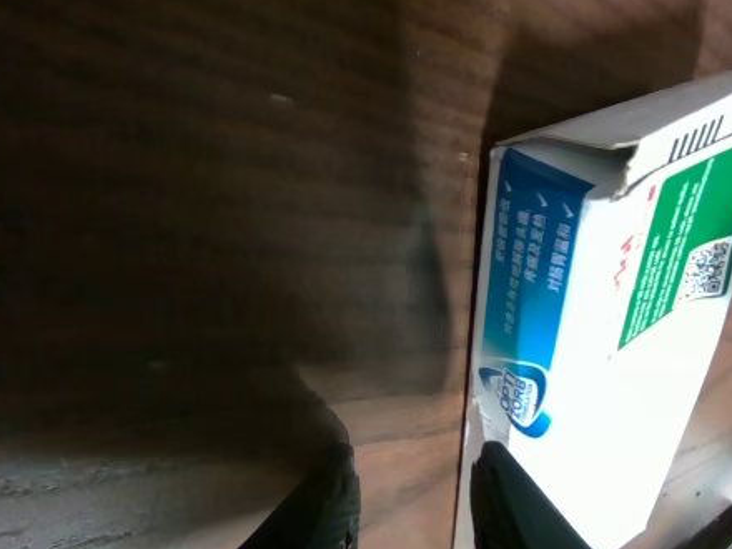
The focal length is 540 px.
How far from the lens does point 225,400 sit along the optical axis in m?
0.076

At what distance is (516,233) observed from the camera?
0.083m

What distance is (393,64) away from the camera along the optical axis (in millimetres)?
68

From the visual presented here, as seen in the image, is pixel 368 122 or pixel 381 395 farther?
pixel 381 395

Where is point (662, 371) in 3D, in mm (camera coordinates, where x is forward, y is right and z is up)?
(114, 66, -22)

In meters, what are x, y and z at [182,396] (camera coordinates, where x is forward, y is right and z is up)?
(0.072, -0.024, -0.016)

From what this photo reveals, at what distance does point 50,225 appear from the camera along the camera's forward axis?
54mm

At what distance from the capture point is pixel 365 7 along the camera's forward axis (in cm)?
6.2

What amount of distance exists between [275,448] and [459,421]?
0.153 ft

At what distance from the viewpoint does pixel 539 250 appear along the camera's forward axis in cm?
8.1

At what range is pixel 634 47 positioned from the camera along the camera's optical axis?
9.5cm

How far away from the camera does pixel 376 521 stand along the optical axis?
0.115 m

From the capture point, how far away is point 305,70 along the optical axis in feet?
0.202

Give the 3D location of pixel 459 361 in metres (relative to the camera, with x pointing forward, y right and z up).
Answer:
(0.106, 0.019, -0.017)

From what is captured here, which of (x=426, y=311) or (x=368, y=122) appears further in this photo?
(x=426, y=311)

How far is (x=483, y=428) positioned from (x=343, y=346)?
0.041 metres

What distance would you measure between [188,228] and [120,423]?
0.026 meters

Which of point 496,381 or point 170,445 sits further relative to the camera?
point 496,381

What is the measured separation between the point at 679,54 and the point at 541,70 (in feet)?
0.143
